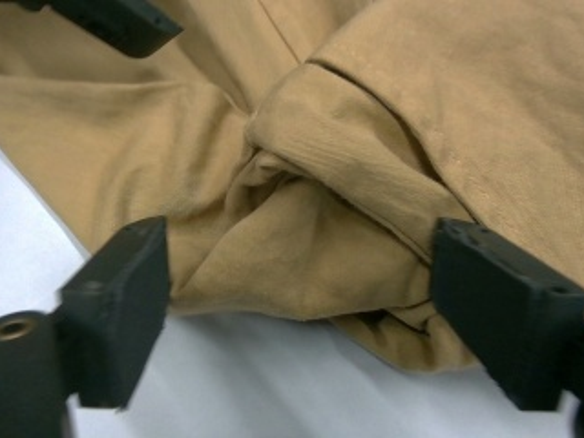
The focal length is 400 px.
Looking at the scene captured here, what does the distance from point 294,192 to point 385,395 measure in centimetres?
7.5

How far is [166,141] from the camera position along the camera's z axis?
141mm

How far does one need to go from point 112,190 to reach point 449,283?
0.332ft

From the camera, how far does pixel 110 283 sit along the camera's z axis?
0.062m

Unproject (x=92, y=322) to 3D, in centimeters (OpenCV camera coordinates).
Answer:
(-3.1, 1.6, 5.9)

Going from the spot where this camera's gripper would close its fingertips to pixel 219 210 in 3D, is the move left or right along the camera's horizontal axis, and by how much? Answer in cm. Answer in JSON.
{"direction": "left", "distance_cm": 2.4}

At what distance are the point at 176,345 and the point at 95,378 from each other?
6.4 centimetres

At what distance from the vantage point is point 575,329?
67mm

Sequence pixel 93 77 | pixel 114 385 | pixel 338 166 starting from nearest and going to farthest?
pixel 114 385
pixel 338 166
pixel 93 77

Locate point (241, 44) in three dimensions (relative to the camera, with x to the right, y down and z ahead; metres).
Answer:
(-0.022, -0.074, 0.168)

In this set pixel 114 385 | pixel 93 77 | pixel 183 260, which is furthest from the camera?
pixel 93 77

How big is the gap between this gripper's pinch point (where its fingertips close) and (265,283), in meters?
0.022

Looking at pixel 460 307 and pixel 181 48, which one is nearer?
pixel 460 307

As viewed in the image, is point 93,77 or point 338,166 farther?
point 93,77

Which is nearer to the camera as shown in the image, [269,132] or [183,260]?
[269,132]

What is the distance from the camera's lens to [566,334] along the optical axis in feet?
0.218

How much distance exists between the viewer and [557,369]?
67 mm

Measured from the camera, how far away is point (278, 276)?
0.310ft

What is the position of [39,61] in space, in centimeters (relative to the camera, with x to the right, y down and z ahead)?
(-10.4, -6.5, 15.5)

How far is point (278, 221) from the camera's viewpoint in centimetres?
9.5

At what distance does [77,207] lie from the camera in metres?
0.123

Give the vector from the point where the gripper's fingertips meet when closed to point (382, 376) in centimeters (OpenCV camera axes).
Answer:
(2.7, 4.4, 1.6)

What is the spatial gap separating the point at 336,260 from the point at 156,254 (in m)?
0.043

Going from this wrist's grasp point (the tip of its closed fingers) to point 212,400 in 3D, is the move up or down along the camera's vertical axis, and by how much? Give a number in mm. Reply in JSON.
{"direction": "down", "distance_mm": 49}

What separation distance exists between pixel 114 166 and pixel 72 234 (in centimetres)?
2.7

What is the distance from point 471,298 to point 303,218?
0.039 meters

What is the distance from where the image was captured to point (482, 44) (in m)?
0.120
